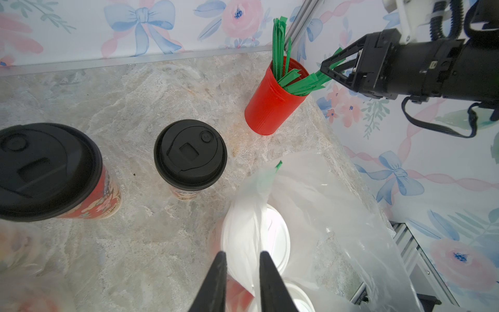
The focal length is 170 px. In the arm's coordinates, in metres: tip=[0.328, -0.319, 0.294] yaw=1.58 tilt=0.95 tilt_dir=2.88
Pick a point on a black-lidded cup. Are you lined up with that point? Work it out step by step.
Black-lidded cup: pixel (189, 146)
Where the gripper would land if it went straight down: (194, 248)
Offset right in the picture ≈ -0.035 m
Offset up in the picture ≈ 0.106 m
Picture right, in the arm's axes = (cos(yaw), sin(yaw)) = (cos(1.58), sin(1.58)) = (-0.009, 1.000)
Picture up, in the arm's axes = (-sin(yaw), cos(yaw)) = (-1.000, -0.009)
Move = offset right · picture right + offset up · picture up = -0.035 · (-0.009, 1.000) + 0.106 · (-1.000, -0.009) = (-0.106, -0.036) m
New position = tip + move = (0.328, -0.319) + (-0.106, -0.036) = (0.222, -0.355) m
Distance to move = √((-0.106)² + (-0.036)²) = 0.112 m
Lined up (within 0.02 m)? 0.112 ≥ 0.02, so no
